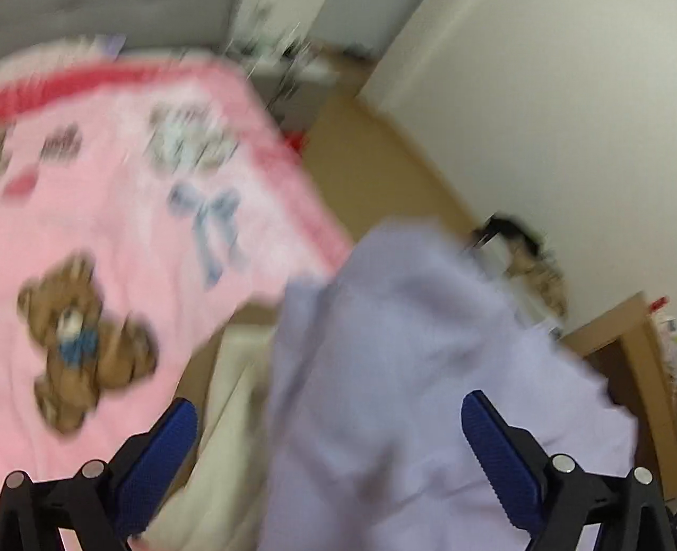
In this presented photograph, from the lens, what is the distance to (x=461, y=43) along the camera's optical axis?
1669 mm

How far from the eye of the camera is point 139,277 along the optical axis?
39.1 centimetres

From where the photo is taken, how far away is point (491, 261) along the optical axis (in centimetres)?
141.5

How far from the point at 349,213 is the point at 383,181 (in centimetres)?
40.2

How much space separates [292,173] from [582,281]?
1.720 m

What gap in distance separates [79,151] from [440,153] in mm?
2095

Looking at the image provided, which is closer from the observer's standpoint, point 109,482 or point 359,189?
point 109,482

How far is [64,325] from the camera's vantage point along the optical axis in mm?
291

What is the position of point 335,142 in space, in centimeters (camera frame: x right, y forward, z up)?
(-1.7, 172.0, 74.7)

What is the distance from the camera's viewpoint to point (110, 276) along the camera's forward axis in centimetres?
36.6

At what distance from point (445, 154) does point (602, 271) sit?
1250mm

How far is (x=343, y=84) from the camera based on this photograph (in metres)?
2.251

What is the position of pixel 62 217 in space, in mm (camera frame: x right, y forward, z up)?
(-398, 343, 98)

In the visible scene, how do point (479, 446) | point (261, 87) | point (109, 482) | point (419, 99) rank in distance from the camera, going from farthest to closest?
1. point (419, 99)
2. point (261, 87)
3. point (479, 446)
4. point (109, 482)

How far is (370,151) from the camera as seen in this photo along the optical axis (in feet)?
6.014

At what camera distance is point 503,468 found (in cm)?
7.1

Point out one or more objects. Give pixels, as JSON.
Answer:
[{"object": "pink teddy-bear bedspread", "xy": [44, 208]}, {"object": "large pale lilac cloth garment", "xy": [416, 378]}]

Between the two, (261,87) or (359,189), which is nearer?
(261,87)
